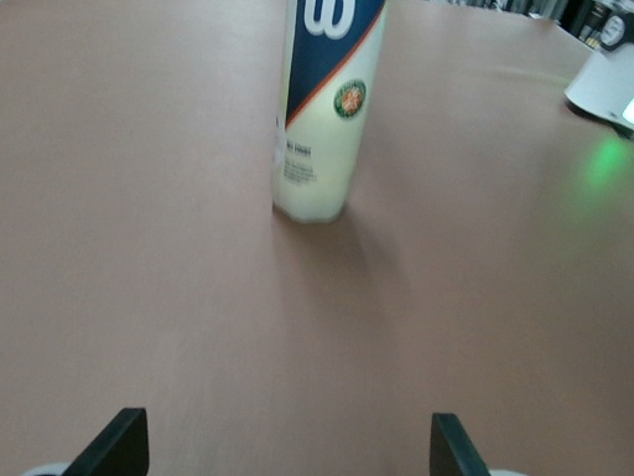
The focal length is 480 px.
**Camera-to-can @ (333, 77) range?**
346 mm.

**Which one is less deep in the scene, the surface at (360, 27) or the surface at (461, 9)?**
The surface at (360, 27).

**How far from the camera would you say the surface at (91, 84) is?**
598 mm.

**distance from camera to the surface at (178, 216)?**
415 mm.

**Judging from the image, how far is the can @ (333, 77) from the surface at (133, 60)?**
448 mm.

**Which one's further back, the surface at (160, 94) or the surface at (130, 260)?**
The surface at (160, 94).

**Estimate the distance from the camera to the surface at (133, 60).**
678 mm.

